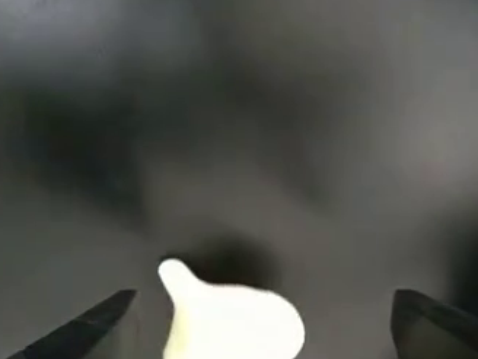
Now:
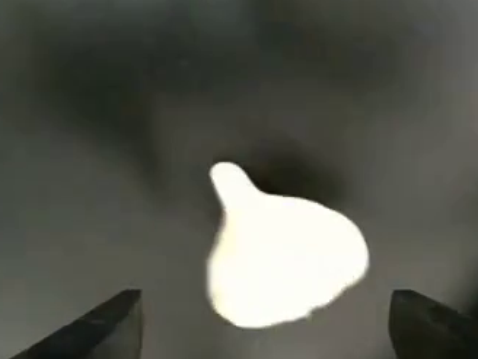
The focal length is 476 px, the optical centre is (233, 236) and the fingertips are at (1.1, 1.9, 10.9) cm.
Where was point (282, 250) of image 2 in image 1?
[226, 336]
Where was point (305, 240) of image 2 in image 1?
[244, 324]
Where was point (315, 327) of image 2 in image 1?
out of view
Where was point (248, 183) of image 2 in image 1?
[192, 277]
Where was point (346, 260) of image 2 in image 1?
[283, 339]
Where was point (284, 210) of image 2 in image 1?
[227, 300]
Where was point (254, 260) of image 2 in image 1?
[203, 348]
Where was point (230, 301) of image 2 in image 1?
out of view
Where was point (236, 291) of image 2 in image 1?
out of view
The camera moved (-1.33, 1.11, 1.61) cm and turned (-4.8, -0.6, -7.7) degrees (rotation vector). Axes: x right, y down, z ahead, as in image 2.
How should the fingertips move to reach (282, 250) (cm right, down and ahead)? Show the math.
Same point in image 1: (226, 336)
Lens distortion: small
Without the rotation = (226, 336) rotated by (4.8, 0.6, 7.7) degrees = (221, 294)
Shift in x = 221 − 282 = -61 px
Pixels from centre = 221 − 233 = -12 px
Depth = (focal length × move right − pixels from centre × move ahead) / shift = (476 × (-1.33) − (-12) × 1.61) / (-61) = (-633.08 − (-19.32)) / (-61) = -613.76 / (-61) = 10.1 cm
Right of the camera = (x − centre x) × depth / focal length = (282 − 233) × 10.1 / 476 = 1.0 cm
Down from the camera = (y − centre y) × depth / focal length = (250 − 236) × 10.1 / 476 = 0.3 cm
From the fingertips = (right, down, depth) − fingertips = (1.0, 0.3, 10.1) − (1.1, 1.9, 10.9) = (-0.1, -1.6, -0.8) cm
Would closing now pinch that exact spot? maybe
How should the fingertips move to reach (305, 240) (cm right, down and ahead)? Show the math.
Same point in image 1: (244, 324)
Lens distortion: small
Without the rotation = (244, 324) rotated by (4.8, 0.6, 7.7) degrees = (240, 284)
Shift in x = 240 − 305 = -65 px
Pixels from centre = 240 − 233 = 7 px
Depth = (focal length × move right − pixels from centre × move ahead) / shift = (476 × (-1.33) − 7 × 1.61) / (-65) = (-633.08 − 11.27) / (-65) = -644.35 / (-65) = 9.9 cm
Right of the camera = (x − centre x) × depth / focal length = (305 − 233) × 9.9 / 476 = 1.5 cm
Down from the camera = (y − centre y) × depth / focal length = (240 − 236) × 9.9 / 476 = 0.1 cm
From the fingertips = (right, down, depth) − fingertips = (1.5, 0.1, 9.9) − (1.1, 1.9, 10.9) = (0.4, -1.8, -1.0) cm
Would closing now pinch that exact spot? no
